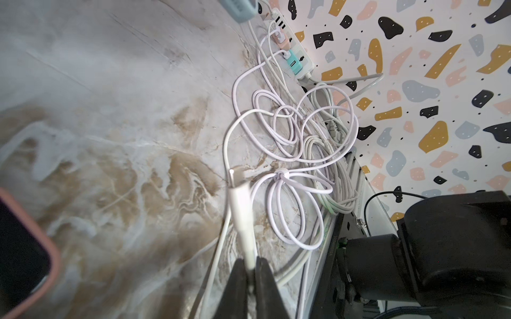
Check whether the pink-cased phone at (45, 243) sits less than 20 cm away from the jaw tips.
Yes.
